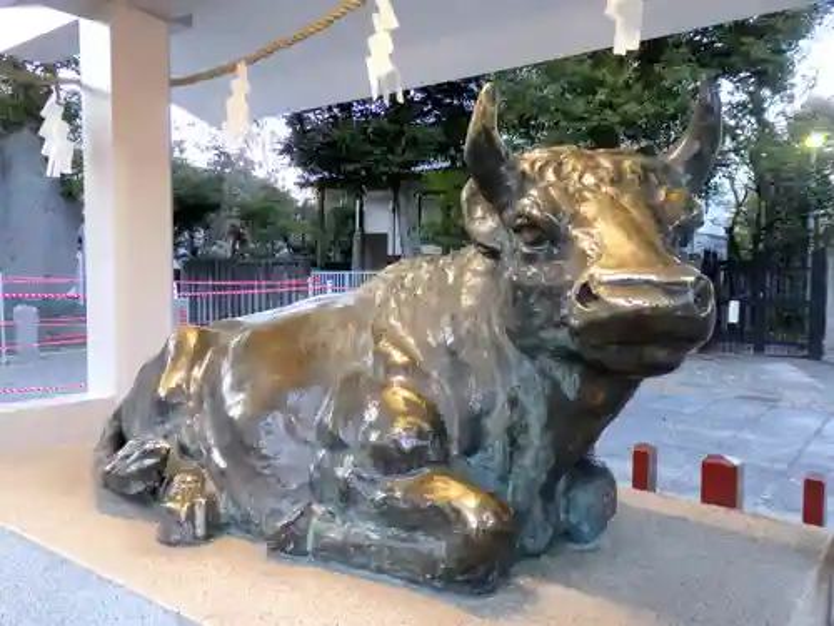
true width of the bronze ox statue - 2.1 ft
